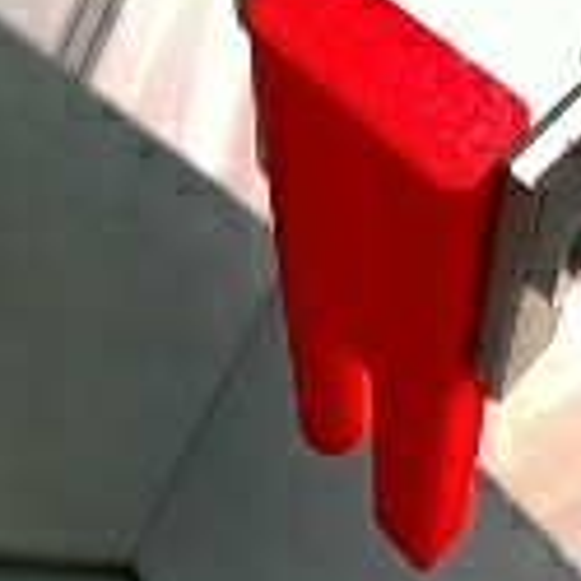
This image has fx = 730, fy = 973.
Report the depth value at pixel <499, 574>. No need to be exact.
40 cm.

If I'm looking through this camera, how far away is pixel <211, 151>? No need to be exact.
79 cm.

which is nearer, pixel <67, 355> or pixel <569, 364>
Pixel <67, 355>.

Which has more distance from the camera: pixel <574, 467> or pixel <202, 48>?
Pixel <202, 48>.

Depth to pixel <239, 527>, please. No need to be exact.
43 cm.

